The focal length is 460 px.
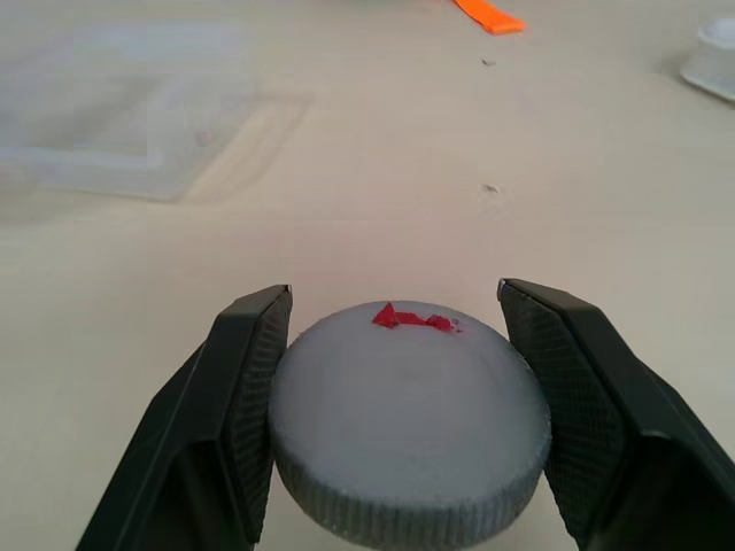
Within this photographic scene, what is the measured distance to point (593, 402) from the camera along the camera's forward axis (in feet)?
0.21

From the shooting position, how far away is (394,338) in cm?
8.2

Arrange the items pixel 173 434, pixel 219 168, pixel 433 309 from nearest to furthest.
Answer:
pixel 173 434
pixel 433 309
pixel 219 168

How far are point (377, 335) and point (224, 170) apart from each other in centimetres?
17.1

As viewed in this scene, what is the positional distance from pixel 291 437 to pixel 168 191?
0.18 metres

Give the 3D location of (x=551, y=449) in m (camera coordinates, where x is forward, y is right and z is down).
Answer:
(0.074, 0.031, 0.030)

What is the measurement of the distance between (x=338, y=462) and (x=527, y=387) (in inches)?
1.37

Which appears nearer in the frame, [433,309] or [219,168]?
[433,309]

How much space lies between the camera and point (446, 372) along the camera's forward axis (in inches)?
2.97

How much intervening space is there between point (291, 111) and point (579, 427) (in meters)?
0.24

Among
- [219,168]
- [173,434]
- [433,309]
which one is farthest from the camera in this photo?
[219,168]

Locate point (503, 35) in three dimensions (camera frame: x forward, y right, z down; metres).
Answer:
(0.343, 0.108, -0.178)

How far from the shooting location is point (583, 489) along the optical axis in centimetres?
6.4

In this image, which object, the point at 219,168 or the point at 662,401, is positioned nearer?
the point at 662,401

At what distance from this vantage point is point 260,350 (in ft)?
0.24

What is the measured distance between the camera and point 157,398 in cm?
6.4

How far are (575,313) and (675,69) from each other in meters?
0.31

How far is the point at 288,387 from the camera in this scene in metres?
0.08

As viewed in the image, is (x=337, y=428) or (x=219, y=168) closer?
(x=337, y=428)

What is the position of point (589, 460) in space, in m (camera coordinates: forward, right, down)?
(0.063, 0.032, 0.027)

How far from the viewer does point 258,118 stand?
0.26 meters

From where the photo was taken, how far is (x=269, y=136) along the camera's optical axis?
0.810ft
